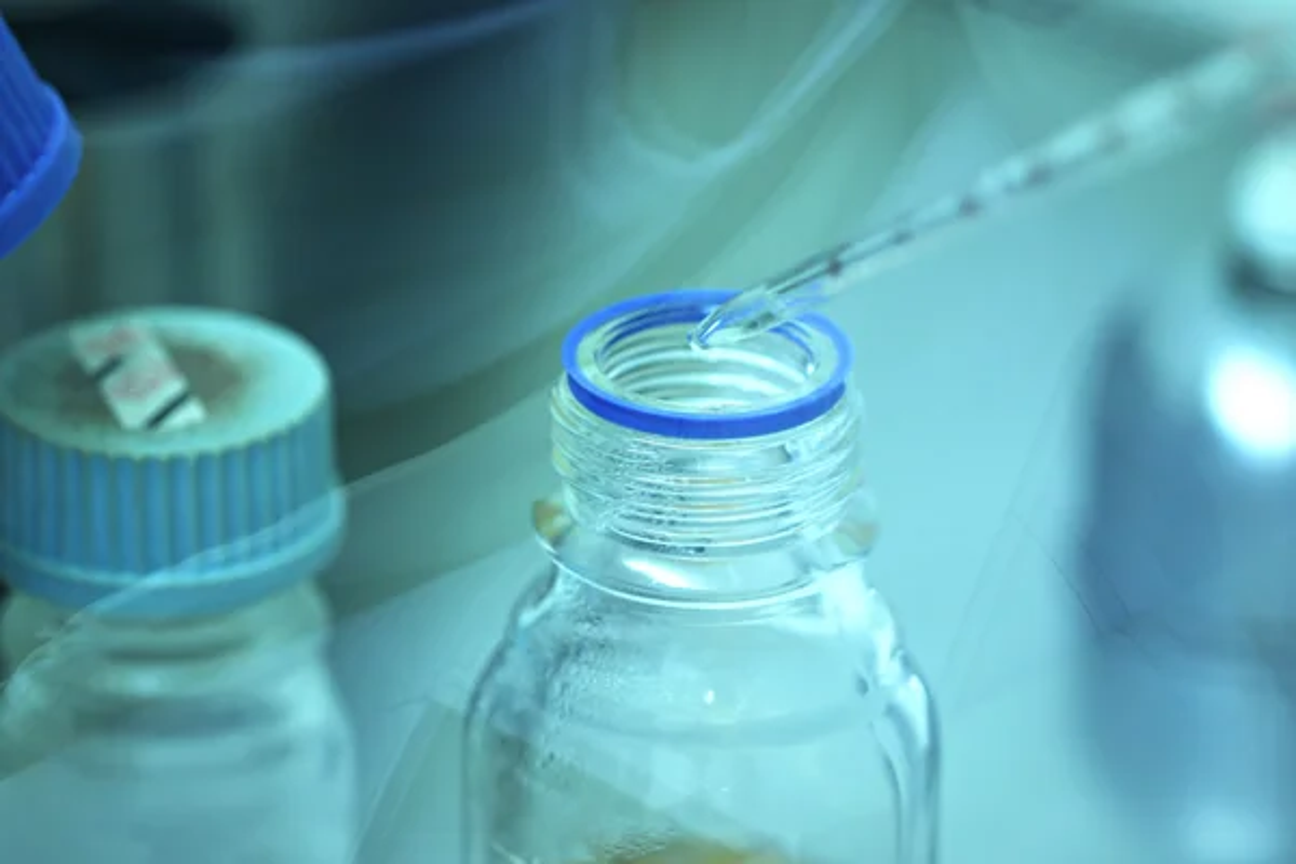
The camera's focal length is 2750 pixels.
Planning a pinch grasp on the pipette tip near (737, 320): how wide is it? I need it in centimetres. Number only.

0.6

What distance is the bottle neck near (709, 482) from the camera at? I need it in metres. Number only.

0.395

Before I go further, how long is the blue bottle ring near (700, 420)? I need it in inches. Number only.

1.6

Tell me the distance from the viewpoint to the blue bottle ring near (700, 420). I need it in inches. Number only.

15.2

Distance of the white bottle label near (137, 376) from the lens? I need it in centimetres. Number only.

47.8

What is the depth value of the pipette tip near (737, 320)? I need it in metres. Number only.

0.420

